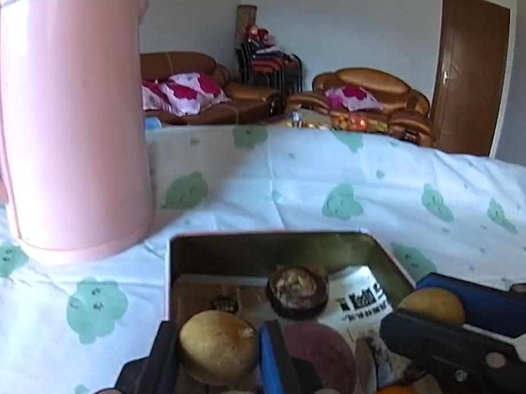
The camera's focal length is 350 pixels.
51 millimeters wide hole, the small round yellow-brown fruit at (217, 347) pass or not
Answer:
Yes
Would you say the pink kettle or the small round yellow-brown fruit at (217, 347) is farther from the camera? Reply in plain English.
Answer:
It would be the pink kettle.
